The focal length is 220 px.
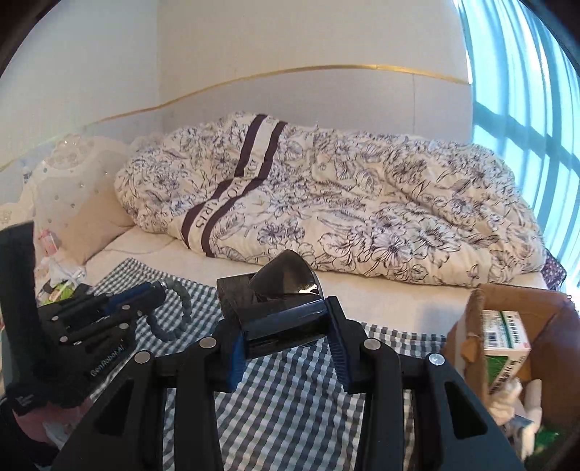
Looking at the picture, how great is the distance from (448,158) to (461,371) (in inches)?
24.63

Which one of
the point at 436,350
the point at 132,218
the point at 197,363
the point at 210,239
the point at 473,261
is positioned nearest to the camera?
the point at 197,363

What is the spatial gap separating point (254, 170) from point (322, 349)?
648 mm

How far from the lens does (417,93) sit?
778 millimetres

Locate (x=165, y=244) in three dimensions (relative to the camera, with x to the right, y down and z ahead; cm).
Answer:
(-41.7, 0.2, 67.4)

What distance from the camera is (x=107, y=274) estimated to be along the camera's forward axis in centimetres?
52.9

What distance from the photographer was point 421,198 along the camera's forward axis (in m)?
0.515

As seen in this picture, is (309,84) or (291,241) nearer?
(291,241)

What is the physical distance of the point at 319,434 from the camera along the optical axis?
20.6 cm

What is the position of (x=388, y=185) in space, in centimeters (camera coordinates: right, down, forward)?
(30.0, -17.7, 62.2)

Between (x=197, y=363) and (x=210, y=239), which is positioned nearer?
(x=197, y=363)

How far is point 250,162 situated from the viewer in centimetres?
78.0

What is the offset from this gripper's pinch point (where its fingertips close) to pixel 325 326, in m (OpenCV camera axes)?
(0.016, 0.005, -0.024)

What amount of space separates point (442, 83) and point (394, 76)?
256 millimetres

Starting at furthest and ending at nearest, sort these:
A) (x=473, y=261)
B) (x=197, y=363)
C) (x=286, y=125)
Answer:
(x=286, y=125) → (x=473, y=261) → (x=197, y=363)

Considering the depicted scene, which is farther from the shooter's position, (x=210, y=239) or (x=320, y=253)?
(x=210, y=239)

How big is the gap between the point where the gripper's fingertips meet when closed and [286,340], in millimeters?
31

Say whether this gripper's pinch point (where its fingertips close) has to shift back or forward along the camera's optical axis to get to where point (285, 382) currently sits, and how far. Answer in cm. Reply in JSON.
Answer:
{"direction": "forward", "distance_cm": 15.3}

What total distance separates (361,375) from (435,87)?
49.09 inches

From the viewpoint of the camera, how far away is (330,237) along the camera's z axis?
1.544 feet

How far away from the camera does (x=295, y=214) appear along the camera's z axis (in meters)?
0.577

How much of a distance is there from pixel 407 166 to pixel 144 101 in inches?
70.30

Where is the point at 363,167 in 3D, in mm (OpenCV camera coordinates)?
(238, -245, 666)

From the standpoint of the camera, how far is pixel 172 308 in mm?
403

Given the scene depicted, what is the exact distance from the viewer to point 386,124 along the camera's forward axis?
92.3 cm

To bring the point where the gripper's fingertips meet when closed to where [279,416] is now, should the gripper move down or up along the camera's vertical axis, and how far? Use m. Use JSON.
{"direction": "down", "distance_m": 0.196}

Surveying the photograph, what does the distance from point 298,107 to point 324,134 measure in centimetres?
34.3
